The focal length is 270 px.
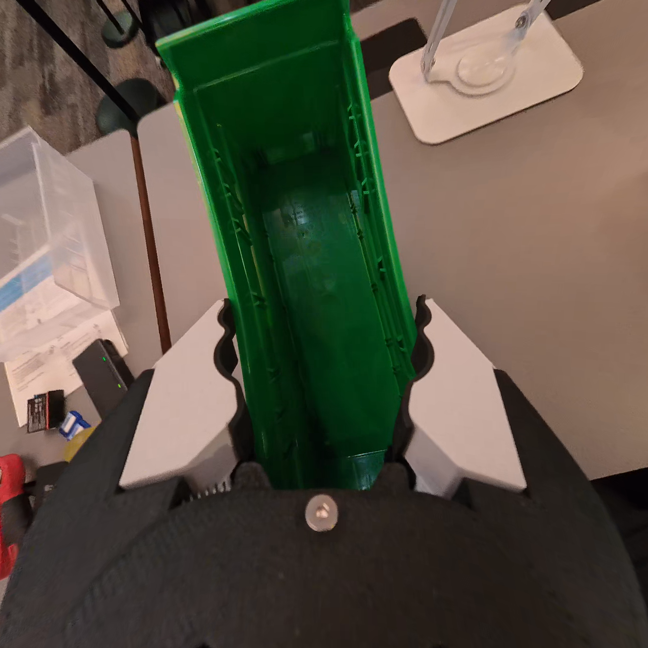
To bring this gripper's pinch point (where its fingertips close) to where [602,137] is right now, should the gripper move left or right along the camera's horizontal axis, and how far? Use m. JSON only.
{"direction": "right", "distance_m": 0.359}

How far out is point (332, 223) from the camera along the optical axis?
0.218m

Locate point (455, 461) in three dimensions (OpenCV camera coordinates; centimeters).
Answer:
(2.9, 3.1, 6.1)

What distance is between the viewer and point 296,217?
222 mm

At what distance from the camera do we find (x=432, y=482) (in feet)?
0.216

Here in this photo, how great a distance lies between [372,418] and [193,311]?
1.101ft

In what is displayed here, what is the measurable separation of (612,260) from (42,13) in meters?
1.926

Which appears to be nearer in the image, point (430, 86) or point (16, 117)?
point (430, 86)

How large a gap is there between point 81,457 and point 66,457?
45.6 cm

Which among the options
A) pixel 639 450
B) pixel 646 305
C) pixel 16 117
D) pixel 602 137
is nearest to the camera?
pixel 639 450

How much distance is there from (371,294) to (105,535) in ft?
0.619

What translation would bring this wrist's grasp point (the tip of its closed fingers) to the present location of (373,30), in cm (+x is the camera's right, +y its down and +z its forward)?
(8.2, -47.3, 30.1)

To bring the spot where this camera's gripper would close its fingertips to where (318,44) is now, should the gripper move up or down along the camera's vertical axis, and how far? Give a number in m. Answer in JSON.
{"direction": "up", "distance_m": 0.149}

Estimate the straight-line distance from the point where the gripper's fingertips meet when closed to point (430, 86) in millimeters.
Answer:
456

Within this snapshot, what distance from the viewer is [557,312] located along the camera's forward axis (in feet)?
1.063

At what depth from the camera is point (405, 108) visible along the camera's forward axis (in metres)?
0.410

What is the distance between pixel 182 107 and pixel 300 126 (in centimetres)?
9.1

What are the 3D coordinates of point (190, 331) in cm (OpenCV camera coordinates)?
(-5.0, 0.3, 10.3)

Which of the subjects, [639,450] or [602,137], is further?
[602,137]

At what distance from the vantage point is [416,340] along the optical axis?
4.07 inches

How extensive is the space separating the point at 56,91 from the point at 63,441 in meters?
2.321

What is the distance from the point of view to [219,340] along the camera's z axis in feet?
0.323

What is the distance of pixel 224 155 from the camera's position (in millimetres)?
179

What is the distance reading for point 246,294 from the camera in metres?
0.151

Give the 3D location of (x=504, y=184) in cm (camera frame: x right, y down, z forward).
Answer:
(24.2, -18.8, 36.4)

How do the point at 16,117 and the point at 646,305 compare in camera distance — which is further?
the point at 16,117

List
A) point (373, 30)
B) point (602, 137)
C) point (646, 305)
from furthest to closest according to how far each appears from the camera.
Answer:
point (373, 30) > point (602, 137) > point (646, 305)
